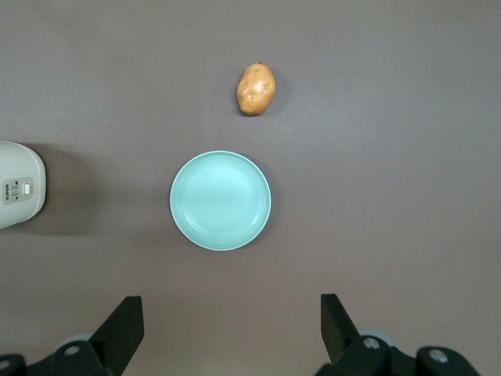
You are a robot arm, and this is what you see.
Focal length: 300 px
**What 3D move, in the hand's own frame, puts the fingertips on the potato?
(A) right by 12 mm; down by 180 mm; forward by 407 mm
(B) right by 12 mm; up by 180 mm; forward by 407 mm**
(B) right by 12 mm; up by 180 mm; forward by 407 mm

